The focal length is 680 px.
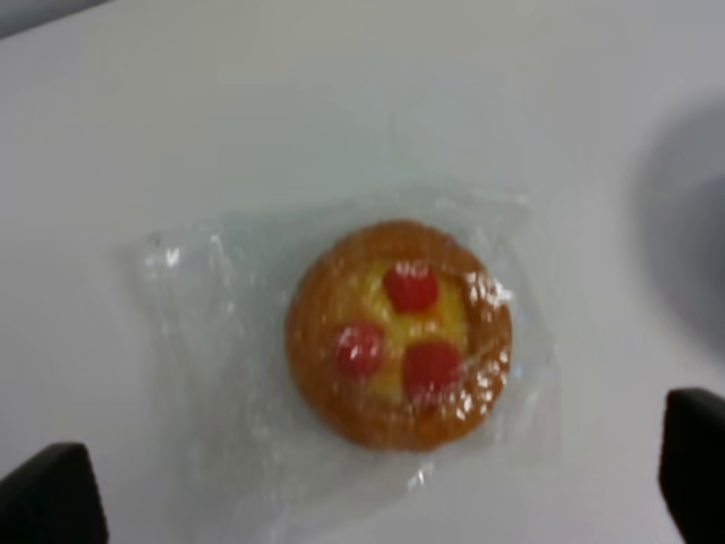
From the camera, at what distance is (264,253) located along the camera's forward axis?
24.2 cm

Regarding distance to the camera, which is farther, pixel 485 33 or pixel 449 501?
pixel 485 33

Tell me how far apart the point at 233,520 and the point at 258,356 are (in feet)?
0.171

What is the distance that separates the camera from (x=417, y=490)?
219mm

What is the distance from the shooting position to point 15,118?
10.19 inches

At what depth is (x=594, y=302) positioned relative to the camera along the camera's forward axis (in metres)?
0.237

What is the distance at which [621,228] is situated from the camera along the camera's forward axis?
0.245 metres

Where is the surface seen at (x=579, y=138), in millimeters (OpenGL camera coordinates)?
(77, 50, -254)

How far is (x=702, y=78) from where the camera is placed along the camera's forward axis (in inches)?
10.37

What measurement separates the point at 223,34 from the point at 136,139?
5.4 cm

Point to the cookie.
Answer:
[397, 333]

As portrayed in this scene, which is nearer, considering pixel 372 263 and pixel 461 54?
pixel 372 263

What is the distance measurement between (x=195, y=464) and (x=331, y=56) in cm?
15.7

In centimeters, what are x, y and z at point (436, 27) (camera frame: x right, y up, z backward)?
(2.6, 9.6, -26.8)

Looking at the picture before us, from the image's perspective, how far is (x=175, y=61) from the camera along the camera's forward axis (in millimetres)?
265

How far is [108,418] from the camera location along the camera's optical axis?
0.743 feet

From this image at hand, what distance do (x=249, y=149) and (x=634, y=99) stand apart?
0.145 m
